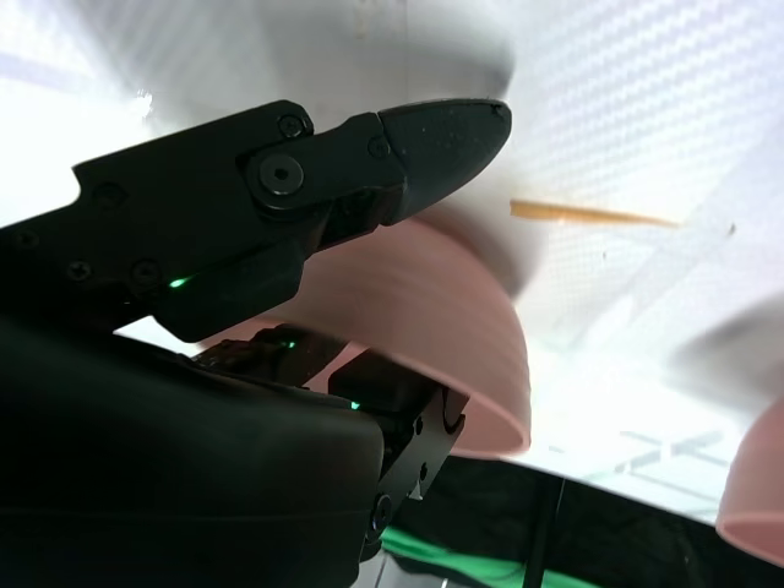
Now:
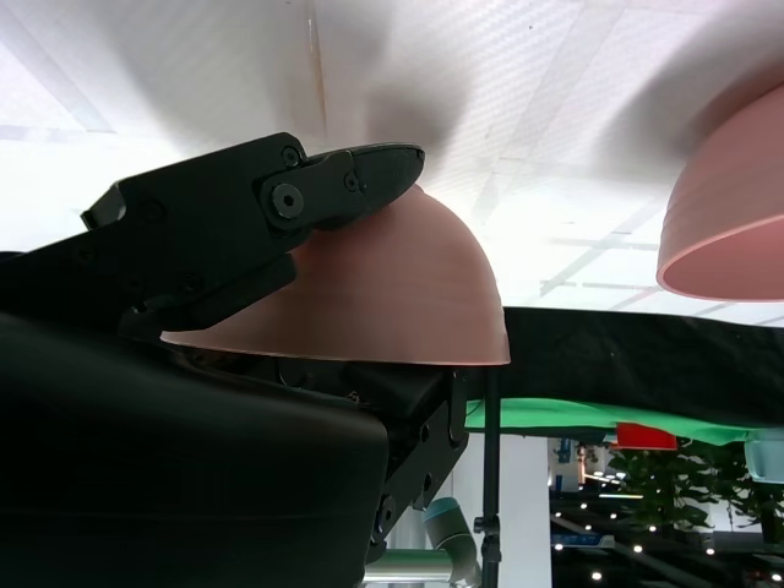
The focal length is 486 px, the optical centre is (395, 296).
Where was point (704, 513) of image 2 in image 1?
out of view
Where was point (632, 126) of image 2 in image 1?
[709, 354]
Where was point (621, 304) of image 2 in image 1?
[694, 511]
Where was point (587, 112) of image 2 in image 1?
[660, 331]
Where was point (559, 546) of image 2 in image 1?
out of view
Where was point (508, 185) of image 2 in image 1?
[576, 370]
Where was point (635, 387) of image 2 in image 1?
out of view
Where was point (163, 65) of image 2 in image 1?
hidden
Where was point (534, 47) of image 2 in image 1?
[608, 270]
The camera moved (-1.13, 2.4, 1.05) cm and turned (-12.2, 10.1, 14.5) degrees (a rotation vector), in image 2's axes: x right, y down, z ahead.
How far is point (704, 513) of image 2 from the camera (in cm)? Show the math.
Same point in image 1: out of view, so can't triangulate
Estimated depth ≈ 300.8 cm
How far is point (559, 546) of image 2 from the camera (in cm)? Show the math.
Same point in image 1: out of view, so can't triangulate
Estimated depth ≈ 444.1 cm
